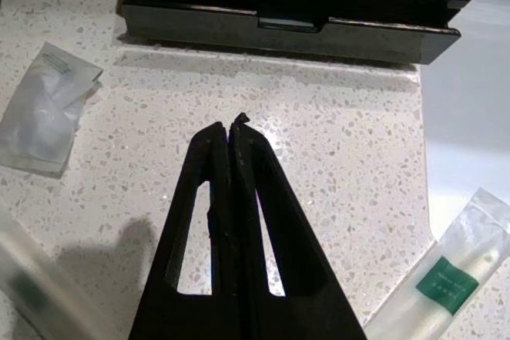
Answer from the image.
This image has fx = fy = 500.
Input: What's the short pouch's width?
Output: approximately 4.8 centimeters
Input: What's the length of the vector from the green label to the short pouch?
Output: approximately 27.7 centimeters
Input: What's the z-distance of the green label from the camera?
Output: approximately 31.0 centimeters
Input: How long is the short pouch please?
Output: approximately 8.2 centimeters
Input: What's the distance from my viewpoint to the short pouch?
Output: approximately 32.1 centimeters
